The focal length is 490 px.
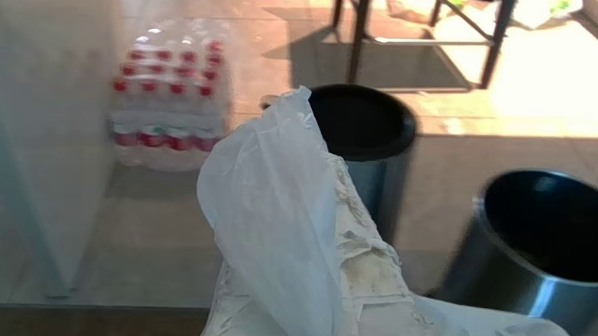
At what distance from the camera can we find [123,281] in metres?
0.88

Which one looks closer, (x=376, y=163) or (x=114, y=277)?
(x=376, y=163)

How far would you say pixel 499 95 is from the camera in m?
1.49

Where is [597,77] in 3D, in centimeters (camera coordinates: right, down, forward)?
(91.7, -27.9, 162.9)

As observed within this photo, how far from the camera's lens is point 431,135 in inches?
51.70

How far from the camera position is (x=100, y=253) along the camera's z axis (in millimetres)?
927

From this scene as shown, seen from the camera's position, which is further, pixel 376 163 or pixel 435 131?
pixel 435 131

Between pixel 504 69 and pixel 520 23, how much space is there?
35.8cm

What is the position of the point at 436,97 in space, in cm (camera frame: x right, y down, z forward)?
(38.4, -20.0, 145.9)

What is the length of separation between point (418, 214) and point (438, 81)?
23.39 inches

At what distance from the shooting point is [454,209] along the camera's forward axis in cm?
110.6

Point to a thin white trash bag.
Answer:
(269, 204)

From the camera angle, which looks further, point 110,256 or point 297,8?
point 297,8

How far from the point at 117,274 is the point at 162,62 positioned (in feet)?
1.59

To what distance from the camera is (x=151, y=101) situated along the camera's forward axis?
1.03m

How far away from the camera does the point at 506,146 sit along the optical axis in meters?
1.31

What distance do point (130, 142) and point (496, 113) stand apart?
977 millimetres

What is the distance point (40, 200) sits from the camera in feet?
2.40
